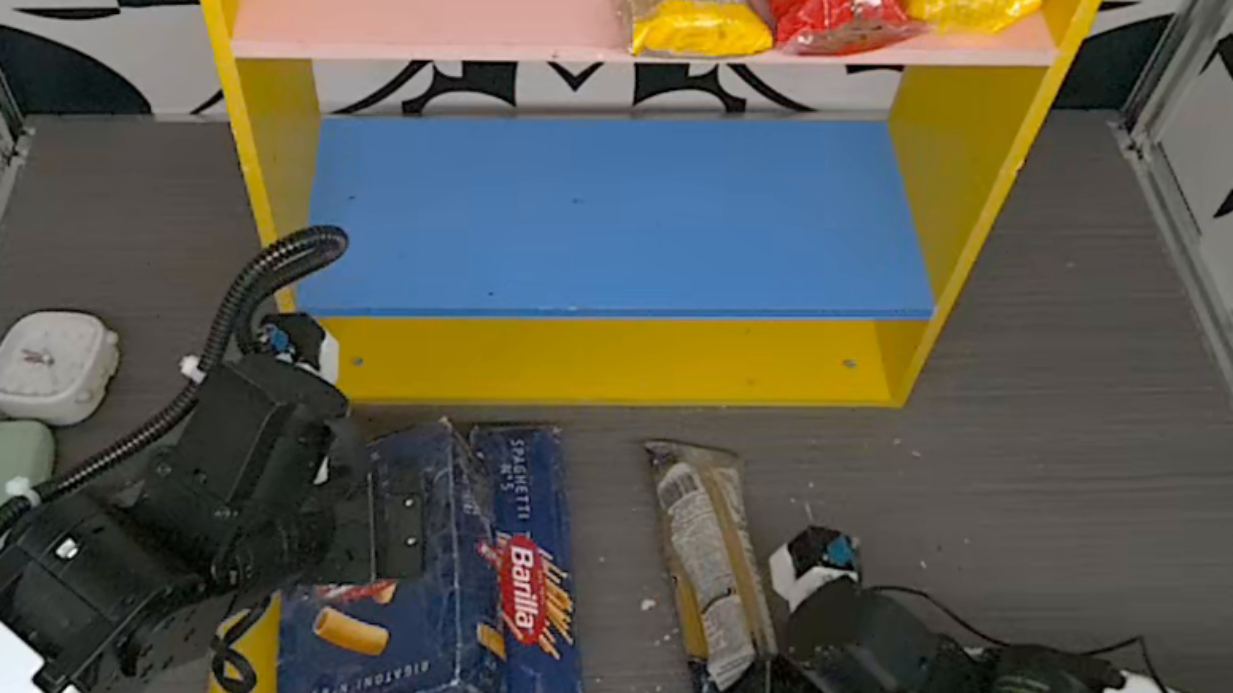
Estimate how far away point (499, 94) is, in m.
1.262
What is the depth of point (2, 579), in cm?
48.7
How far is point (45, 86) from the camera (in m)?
1.238
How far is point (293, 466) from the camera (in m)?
0.553
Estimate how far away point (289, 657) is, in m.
0.805
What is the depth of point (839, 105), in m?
1.250
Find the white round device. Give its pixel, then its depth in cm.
(46, 366), 100.1 cm
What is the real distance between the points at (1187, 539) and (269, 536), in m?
0.745
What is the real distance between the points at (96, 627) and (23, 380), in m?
0.585
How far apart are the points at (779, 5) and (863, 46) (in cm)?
5.4
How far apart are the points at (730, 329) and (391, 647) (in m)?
0.424
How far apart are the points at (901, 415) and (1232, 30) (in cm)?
51.5
